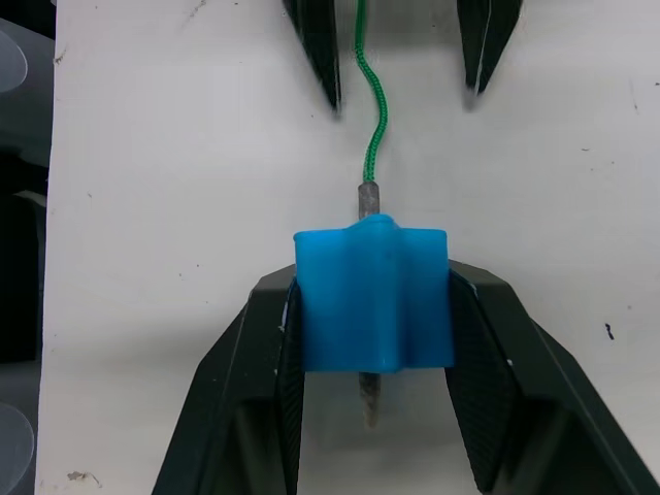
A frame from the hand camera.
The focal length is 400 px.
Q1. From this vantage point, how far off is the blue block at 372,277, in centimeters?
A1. ~7.7 cm

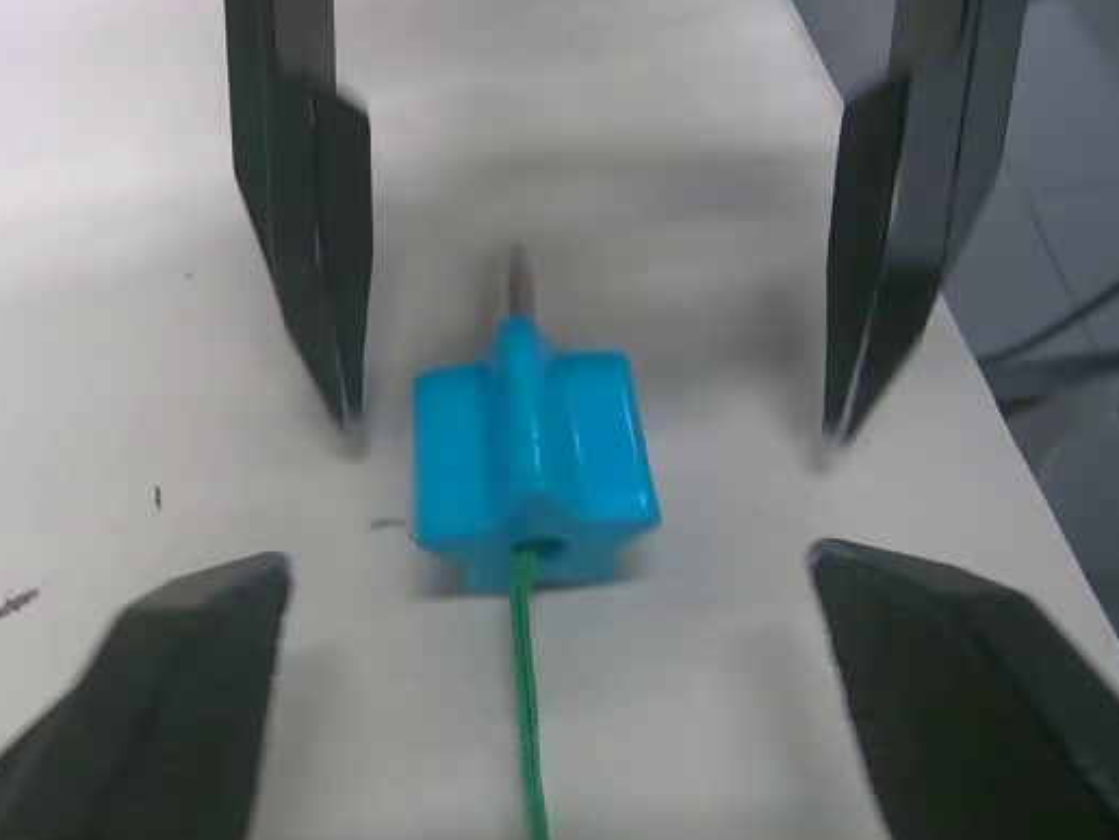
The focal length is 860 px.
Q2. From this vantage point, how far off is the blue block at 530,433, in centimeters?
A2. ~10.8 cm

